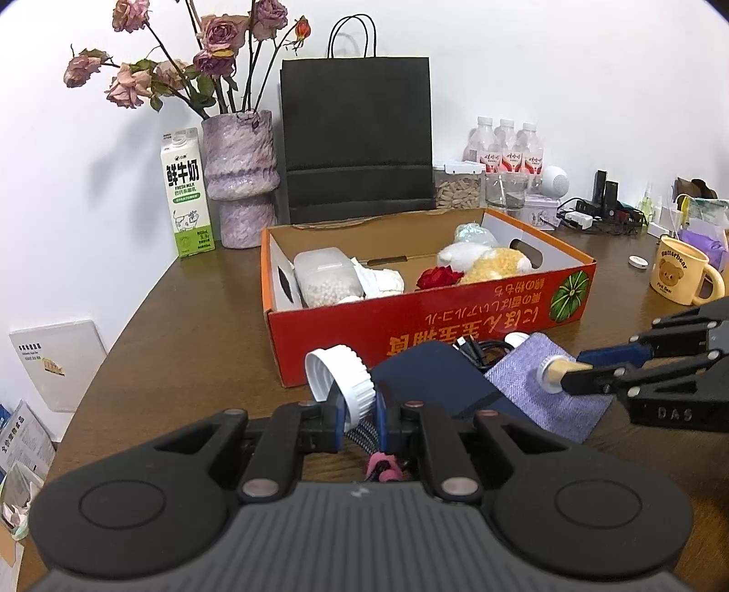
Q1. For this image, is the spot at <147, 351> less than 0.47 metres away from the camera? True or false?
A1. true

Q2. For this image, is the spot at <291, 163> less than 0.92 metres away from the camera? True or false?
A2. true

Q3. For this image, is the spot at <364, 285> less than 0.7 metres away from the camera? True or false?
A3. true

